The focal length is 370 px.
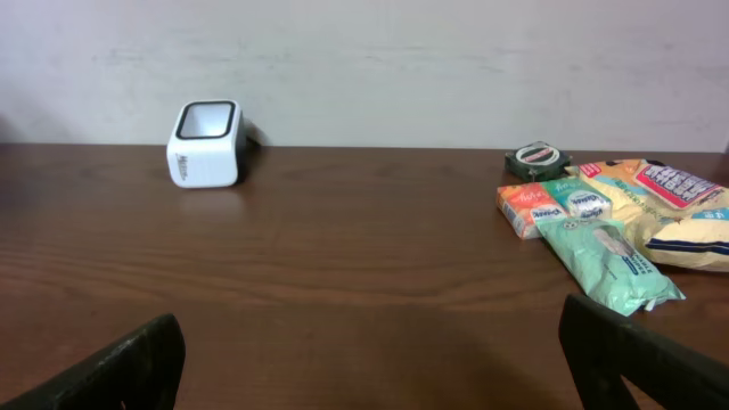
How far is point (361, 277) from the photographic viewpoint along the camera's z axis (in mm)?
353

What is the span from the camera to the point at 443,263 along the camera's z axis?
0.369m

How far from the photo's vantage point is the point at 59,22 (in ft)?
1.741

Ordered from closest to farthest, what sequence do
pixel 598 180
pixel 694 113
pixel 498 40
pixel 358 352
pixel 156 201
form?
pixel 358 352 < pixel 598 180 < pixel 156 201 < pixel 498 40 < pixel 694 113

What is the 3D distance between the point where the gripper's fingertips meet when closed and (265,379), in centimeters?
20.3

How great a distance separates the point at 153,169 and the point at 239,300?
0.334 metres

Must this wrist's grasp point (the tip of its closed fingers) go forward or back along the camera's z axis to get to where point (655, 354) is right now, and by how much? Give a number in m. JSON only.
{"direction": "back", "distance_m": 0.030}

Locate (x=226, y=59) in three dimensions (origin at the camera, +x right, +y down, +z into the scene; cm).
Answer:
(-20.1, -21.3, 54.6)

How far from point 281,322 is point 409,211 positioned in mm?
211

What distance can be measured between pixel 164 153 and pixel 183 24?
20.2 cm

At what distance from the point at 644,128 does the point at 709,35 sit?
135mm

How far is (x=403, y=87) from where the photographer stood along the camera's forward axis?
0.554 meters

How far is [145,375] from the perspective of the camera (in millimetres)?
75

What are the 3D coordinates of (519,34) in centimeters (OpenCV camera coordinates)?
(22.0, -23.4, 50.8)

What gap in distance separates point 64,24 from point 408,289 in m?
0.615

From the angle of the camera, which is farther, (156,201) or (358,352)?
(156,201)

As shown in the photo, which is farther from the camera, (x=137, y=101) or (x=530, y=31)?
(x=137, y=101)

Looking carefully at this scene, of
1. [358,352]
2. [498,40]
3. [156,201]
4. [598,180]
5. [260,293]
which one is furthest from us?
[498,40]

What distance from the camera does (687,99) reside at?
0.543 metres

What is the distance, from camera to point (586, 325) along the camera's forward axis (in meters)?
0.081

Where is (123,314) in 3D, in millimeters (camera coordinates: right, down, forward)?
(-204, 95, 314)

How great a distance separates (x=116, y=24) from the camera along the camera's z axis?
0.528m

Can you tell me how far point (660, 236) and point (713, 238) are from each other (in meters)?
0.040

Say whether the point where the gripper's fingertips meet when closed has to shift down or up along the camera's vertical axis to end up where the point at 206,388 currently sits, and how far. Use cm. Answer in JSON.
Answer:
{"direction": "down", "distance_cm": 9.5}

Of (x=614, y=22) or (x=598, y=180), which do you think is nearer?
(x=598, y=180)

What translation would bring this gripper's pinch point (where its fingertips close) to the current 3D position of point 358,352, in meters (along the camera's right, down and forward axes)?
(-0.002, 0.079, 0.188)

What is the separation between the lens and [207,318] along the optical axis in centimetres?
31.1
